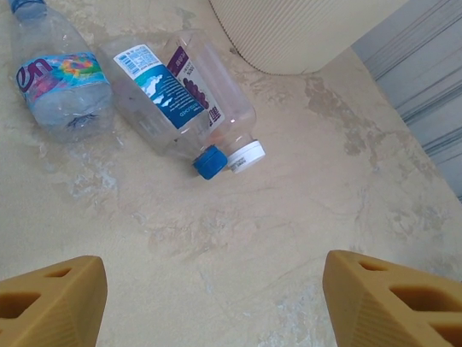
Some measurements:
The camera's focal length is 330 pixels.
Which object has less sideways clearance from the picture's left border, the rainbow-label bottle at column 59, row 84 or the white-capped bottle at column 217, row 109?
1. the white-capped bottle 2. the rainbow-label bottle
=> 2
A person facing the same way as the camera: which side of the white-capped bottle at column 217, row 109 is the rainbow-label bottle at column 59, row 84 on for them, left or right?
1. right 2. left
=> 2
